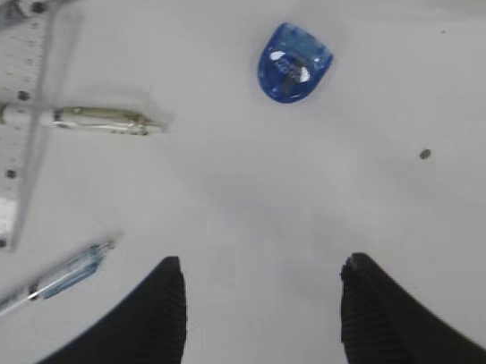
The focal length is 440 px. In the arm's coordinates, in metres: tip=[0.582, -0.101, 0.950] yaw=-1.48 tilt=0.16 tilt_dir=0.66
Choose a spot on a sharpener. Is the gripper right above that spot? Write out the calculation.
Sharpener: pixel (293, 62)
Where the gripper would land: (278, 143)
Gap right in the picture ≈ 0.007 m
Gap up in the picture ≈ 0.049 m
Picture right, in the arm's axes = (cos(yaw), sin(yaw)) = (cos(-1.48), sin(-1.48)) = (0.091, -0.996)
Picture up, in the arm's axes = (-sin(yaw), cos(yaw)) = (0.996, 0.091)
Move = gap right * picture right + gap up * picture up = 0.007 * (0.091, -0.996) + 0.049 * (0.996, 0.091) = (0.049, -0.003) m
Target = tip + move = (0.582, -0.101) + (0.049, -0.003) = (0.631, -0.104) m
Distance to move = sqrt(0.049^2 + (-0.003)^2) = 0.049 m
Lined up (within 0.02 m)? 0.049 >= 0.02, so no
